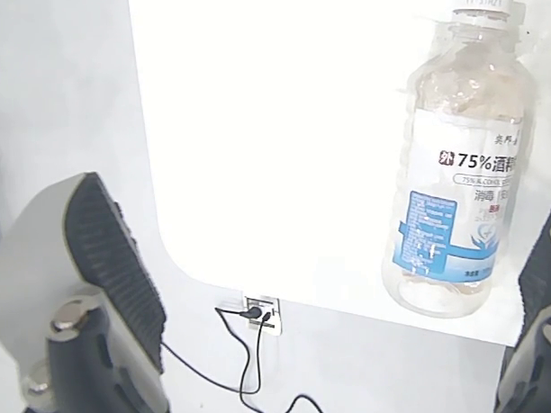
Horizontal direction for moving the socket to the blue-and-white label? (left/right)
right

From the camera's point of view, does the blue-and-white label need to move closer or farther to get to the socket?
farther

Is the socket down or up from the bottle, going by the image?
down

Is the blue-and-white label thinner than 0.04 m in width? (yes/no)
no

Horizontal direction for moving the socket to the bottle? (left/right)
right

